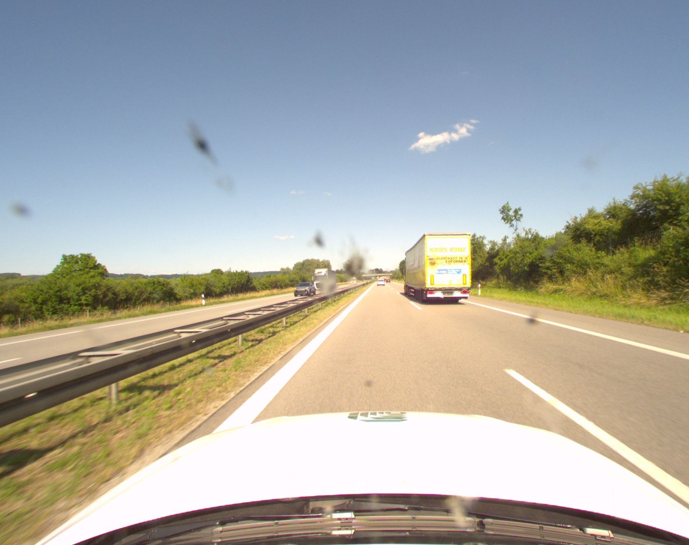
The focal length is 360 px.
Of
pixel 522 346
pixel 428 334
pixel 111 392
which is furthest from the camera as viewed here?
pixel 428 334

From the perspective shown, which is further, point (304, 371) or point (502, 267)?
point (502, 267)

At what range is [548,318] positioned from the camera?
41.0 feet

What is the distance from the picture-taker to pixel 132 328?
1549 centimetres

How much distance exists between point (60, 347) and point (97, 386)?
30.1ft

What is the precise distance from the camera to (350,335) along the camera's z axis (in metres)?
9.87

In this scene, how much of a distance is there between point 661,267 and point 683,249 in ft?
4.83

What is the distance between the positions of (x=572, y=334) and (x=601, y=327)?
1.99 m

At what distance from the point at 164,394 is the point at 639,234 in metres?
25.6

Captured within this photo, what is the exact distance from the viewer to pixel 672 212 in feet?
57.9

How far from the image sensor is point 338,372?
589cm

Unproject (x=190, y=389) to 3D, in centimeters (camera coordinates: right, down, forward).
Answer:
(-212, 161, 514)

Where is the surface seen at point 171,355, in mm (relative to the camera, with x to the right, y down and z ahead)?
(-2389, 1151, 5181)

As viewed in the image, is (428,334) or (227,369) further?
(428,334)

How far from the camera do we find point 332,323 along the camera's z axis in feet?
41.4

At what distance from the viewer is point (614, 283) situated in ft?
57.8

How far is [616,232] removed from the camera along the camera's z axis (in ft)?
71.7

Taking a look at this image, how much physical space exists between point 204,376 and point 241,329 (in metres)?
1.92

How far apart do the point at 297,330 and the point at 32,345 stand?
27.2ft

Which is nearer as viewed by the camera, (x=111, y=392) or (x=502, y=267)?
(x=111, y=392)

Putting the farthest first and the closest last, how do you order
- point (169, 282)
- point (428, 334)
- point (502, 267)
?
1. point (169, 282)
2. point (502, 267)
3. point (428, 334)

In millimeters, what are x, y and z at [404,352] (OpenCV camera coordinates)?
(1247, 1626, 7246)

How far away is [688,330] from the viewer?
9053mm
